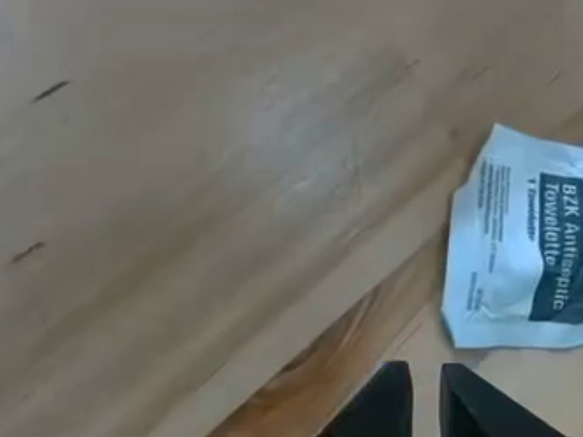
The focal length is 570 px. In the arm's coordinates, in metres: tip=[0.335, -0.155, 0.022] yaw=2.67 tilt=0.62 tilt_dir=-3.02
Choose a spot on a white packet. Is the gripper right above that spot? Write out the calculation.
White packet: at (539, 196)
Spot straight below the gripper: (380, 377)
Error right in the image ≈ 0.041 m
Error up in the image ≈ 0.041 m
Image right, in the arm's axes = (cos(yaw), sin(yaw)) = (cos(2.67), sin(2.67)) = (-0.891, 0.454)
Image up, in the arm's axes = (-sin(yaw), cos(yaw)) = (-0.454, -0.891)
Move = error right * image right + error up * image up = 0.041 * (-0.891, 0.454) + 0.041 * (-0.454, -0.891) = (-0.055, -0.018) m
Goal = tip + move = (0.335, -0.155) + (-0.055, -0.018) = (0.280, -0.173) m
Length of the move = sqrt((-0.055)^2 + (-0.018)^2) = 0.058 m
Lined up (within 0.02 m)? 0.058 >= 0.02, so no
